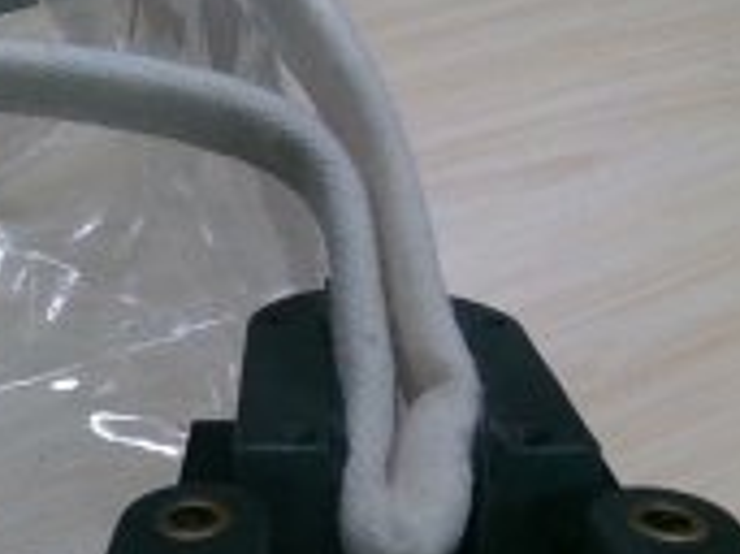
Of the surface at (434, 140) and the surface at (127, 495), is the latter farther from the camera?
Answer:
no
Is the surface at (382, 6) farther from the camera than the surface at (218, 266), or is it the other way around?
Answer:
the surface at (382, 6)
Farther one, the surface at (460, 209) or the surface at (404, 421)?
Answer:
the surface at (460, 209)
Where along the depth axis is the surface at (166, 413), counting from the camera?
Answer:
about 26.2 centimetres
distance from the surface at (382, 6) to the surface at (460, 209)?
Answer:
about 8.3 centimetres
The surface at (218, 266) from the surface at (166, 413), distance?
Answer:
about 4.8 centimetres
